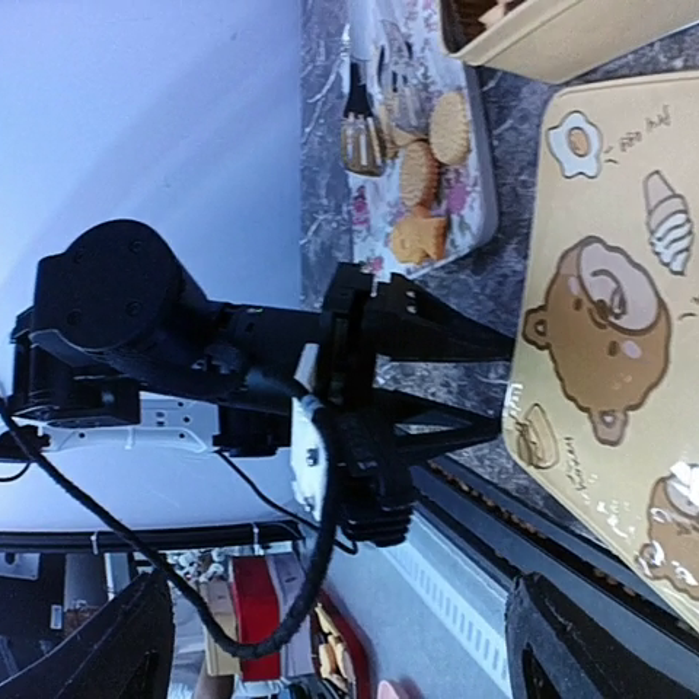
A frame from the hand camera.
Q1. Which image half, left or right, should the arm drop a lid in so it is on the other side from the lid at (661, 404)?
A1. left

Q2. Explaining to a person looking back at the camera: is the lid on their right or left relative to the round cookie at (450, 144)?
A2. left

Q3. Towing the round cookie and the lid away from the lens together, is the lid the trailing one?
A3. yes

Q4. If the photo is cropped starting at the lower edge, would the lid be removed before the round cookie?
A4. yes

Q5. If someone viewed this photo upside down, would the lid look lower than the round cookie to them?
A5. no

